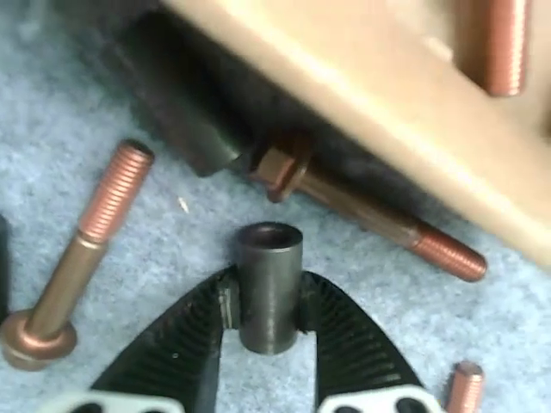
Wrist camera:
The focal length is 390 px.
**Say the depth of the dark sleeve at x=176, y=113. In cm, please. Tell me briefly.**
Measured from the camera, the dark sleeve at x=176, y=113 is 8.0 cm away.

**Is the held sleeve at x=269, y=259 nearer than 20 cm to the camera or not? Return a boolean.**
True

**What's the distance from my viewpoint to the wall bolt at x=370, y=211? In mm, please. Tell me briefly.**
The distance between the lens and the wall bolt at x=370, y=211 is 94 mm.

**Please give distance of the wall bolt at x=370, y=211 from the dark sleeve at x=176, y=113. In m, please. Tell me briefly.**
From the wall bolt at x=370, y=211 to the dark sleeve at x=176, y=113 it is 0.050 m.

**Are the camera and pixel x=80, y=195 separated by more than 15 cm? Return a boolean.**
False

